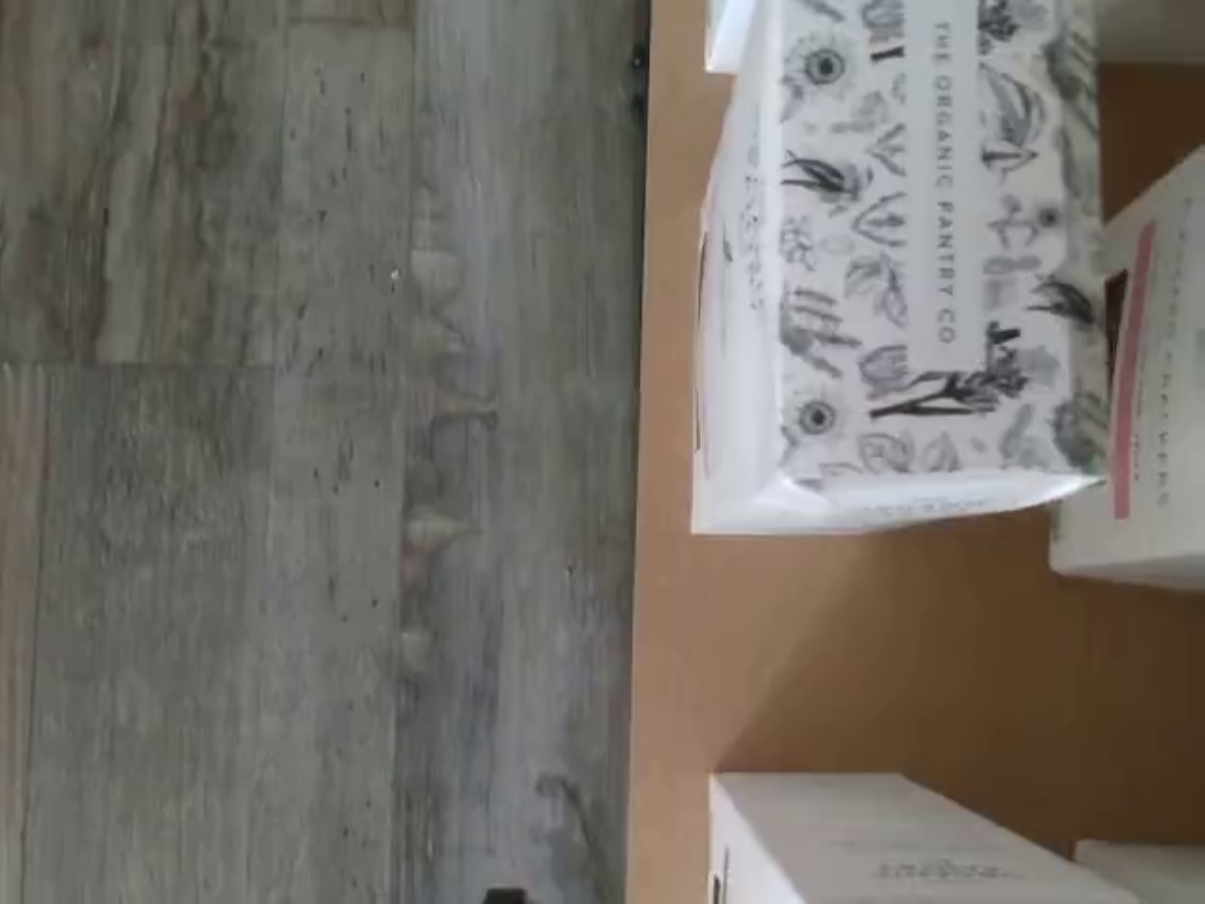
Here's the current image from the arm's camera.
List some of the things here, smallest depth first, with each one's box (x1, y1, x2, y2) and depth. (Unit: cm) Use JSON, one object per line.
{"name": "white floral patterned box", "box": [693, 0, 1109, 533], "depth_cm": 21.9}
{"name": "white cardboard box", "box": [708, 774, 1137, 904], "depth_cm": 26.6}
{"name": "white cardboard box", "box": [1051, 151, 1205, 588], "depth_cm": 32.7}

